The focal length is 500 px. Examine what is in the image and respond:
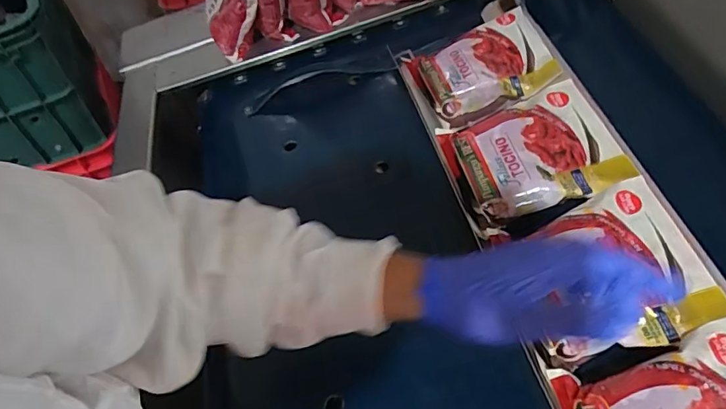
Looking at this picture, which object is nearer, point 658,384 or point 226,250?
point 226,250

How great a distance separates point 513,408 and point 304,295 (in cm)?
21.7

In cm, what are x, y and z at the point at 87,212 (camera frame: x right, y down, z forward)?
(-16.1, 0.5, 29.3)

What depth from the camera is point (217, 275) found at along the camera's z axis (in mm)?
323

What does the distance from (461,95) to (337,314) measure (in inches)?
13.57

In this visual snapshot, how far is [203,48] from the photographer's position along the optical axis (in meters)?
0.767

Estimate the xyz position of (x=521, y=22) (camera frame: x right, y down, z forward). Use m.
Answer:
(0.198, -0.227, 0.630)

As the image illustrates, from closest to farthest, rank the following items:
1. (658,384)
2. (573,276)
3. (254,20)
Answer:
(573,276) < (658,384) < (254,20)

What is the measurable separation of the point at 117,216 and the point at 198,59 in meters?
0.533

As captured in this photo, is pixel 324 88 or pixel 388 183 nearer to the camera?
pixel 388 183

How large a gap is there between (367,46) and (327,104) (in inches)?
4.11

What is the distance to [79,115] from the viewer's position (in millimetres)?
824

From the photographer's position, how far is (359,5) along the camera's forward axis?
736 millimetres

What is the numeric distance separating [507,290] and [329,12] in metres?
0.561

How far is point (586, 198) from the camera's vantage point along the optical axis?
478 mm

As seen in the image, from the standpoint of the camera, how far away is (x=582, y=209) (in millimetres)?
466

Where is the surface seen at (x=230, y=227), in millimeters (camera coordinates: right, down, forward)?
(-92, 16, 347)

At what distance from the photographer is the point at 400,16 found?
0.725 meters

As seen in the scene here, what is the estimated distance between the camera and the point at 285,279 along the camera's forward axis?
0.327 meters

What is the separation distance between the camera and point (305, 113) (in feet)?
2.505

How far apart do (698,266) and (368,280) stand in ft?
0.936

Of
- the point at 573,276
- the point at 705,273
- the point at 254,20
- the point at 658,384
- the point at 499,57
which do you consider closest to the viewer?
the point at 573,276

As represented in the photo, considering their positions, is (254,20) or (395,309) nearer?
(395,309)
